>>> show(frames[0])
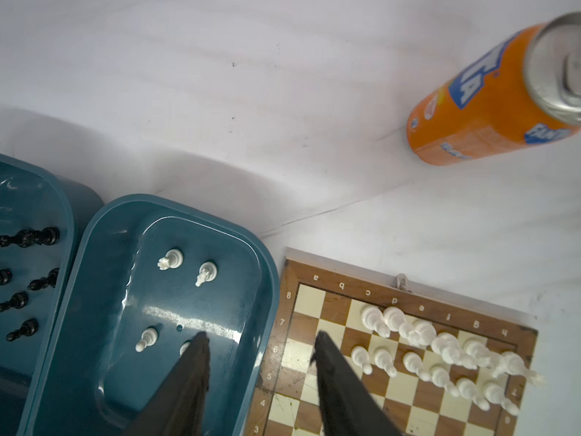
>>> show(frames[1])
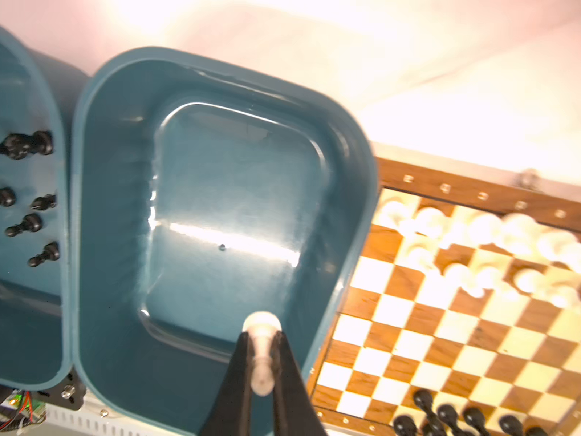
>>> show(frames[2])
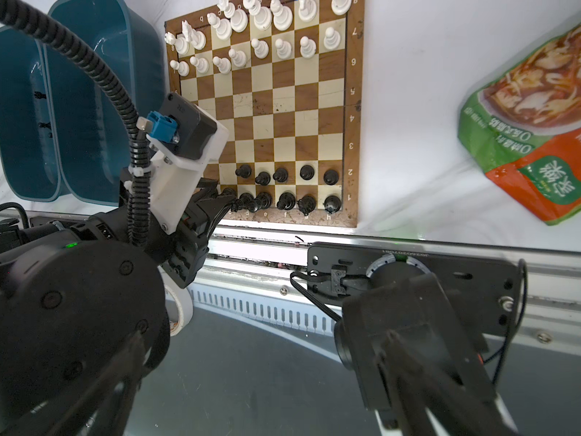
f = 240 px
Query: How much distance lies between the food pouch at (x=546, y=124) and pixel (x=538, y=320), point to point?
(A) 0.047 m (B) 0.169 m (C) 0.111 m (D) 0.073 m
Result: (B) 0.169 m
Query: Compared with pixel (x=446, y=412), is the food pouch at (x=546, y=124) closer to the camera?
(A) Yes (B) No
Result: (B) No
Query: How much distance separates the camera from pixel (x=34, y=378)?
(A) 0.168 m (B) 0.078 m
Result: (B) 0.078 m
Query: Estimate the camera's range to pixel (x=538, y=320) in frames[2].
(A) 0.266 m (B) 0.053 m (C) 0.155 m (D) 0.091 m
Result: (A) 0.266 m
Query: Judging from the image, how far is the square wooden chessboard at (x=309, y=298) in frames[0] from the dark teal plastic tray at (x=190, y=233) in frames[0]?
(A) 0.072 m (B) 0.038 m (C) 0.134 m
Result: (C) 0.134 m
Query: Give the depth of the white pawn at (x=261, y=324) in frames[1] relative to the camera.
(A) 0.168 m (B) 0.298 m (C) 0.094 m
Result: (C) 0.094 m
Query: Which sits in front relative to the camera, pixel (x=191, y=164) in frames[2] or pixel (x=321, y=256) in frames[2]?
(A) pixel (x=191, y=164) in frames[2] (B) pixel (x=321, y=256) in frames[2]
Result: (A) pixel (x=191, y=164) in frames[2]
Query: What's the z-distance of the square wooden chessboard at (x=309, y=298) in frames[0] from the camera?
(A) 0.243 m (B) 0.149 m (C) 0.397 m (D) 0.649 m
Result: (A) 0.243 m
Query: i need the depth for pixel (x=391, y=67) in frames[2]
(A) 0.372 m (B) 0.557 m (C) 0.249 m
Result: (C) 0.249 m
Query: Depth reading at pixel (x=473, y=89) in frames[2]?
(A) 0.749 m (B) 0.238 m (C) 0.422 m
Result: (B) 0.238 m
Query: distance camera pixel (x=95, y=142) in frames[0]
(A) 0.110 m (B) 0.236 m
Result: (B) 0.236 m
